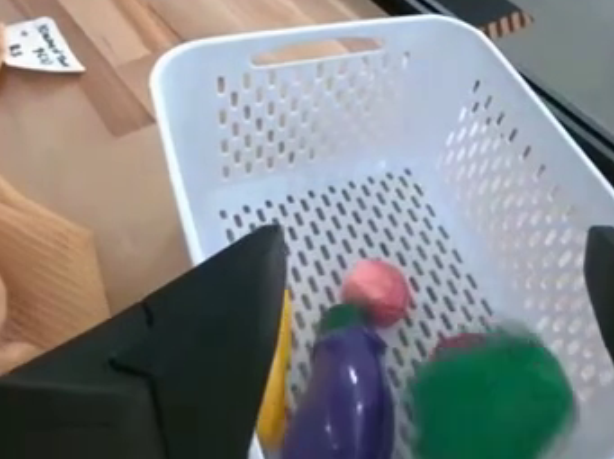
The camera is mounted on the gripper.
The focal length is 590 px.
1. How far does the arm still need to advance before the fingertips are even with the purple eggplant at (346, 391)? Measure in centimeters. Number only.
5.3
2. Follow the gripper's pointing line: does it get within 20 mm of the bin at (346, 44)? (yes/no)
No.
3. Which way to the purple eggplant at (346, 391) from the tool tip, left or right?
left
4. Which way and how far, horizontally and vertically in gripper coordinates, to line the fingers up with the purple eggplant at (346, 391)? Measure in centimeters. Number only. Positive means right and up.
-2.6, -8.2
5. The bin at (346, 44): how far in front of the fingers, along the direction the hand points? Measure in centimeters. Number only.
16.6
